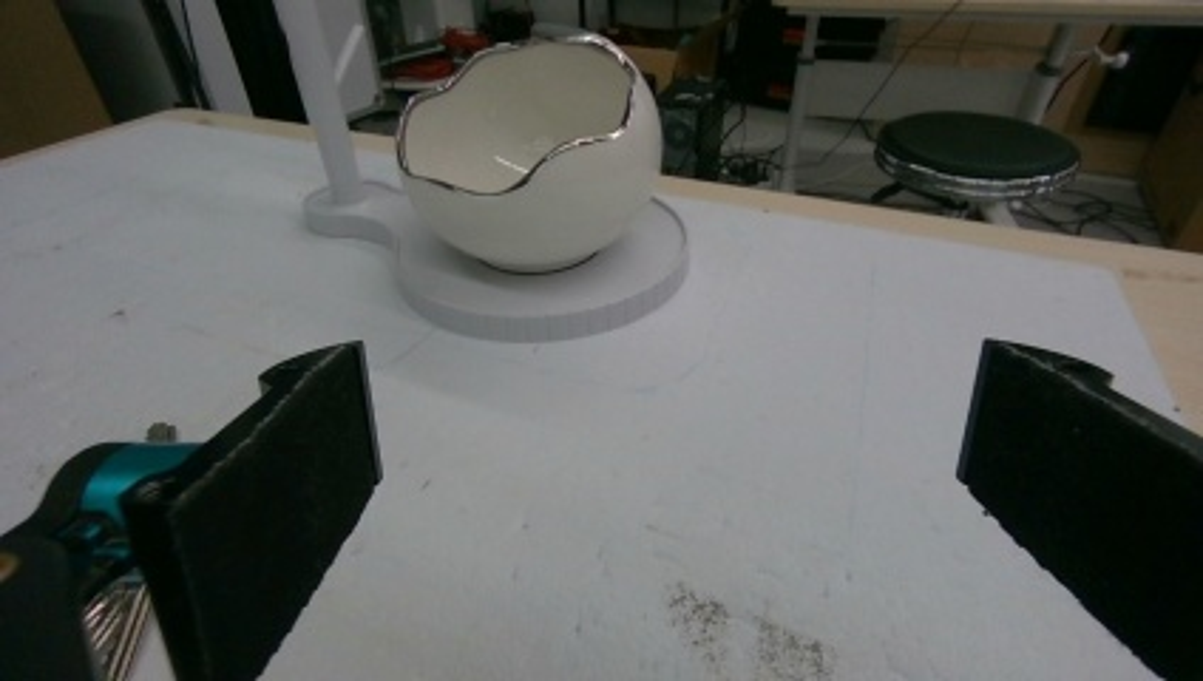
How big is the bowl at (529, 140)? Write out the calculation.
True size ≈ 12.3 cm
Edge pixels: (404, 177), (659, 138)
Apparent size = sqrt((659 - 404)^2 + (177 - 138)^2) = 258 px
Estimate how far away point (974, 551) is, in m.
0.205
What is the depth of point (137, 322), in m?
0.319
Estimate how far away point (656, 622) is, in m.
0.187
